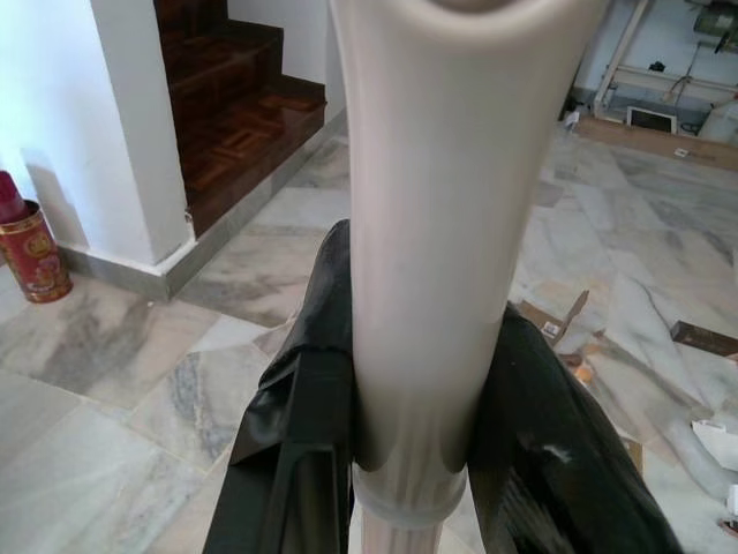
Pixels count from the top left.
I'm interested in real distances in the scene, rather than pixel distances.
What distance separates the spot at x=90, y=25 from the spot at x=46, y=431? about 74.7 centimetres
Please tell me the depth of the spot at x=46, y=431 as seen from the camera. about 88.4 centimetres
Can you tell if the spot at x=194, y=448 is more than 60 centimetres away from the camera? yes
Could you estimate how far the spot at x=367, y=335 is from the camera? about 6.4 centimetres
